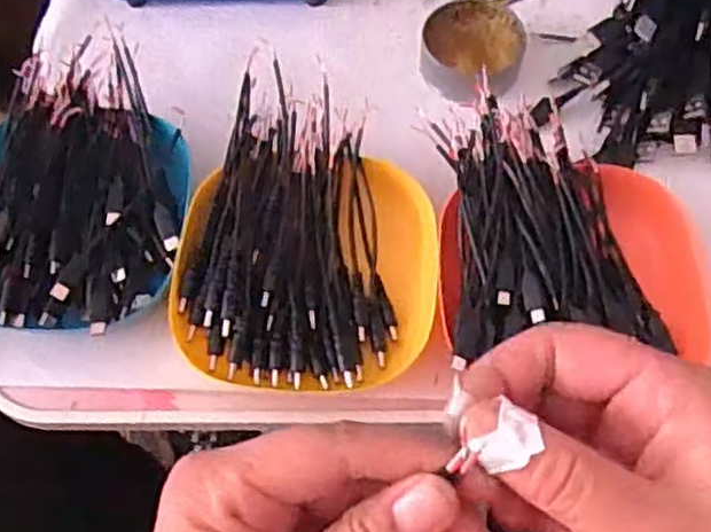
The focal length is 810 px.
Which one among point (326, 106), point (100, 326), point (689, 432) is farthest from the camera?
point (326, 106)

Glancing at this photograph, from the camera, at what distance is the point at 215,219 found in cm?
43.9

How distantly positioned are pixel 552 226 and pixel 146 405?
23.4 centimetres

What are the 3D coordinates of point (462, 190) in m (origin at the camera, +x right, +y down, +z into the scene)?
(0.057, -0.040, 0.429)

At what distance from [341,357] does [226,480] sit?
0.20 metres

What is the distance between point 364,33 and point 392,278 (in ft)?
0.62

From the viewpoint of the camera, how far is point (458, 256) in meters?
0.42

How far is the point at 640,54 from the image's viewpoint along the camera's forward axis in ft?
1.62

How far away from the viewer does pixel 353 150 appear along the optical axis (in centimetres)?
45.3

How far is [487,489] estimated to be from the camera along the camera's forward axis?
0.23 meters

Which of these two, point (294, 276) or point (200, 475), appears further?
point (294, 276)

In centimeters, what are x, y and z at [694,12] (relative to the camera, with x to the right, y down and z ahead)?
(20.9, -15.7, 49.7)

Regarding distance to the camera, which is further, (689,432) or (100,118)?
(100,118)

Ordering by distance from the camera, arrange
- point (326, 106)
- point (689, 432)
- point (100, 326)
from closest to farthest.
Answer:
point (689, 432), point (100, 326), point (326, 106)

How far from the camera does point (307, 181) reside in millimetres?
449

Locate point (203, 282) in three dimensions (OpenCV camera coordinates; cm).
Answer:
(-8.0, 0.9, 42.2)

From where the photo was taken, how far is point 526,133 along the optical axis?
1.480 ft

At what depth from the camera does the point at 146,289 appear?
0.44 meters

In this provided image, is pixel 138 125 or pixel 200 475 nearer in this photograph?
pixel 200 475

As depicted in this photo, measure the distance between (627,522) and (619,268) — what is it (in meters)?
0.24

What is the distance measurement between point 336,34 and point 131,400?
0.27 metres

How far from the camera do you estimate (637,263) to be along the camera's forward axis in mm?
432

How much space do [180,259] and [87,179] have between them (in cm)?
7.9
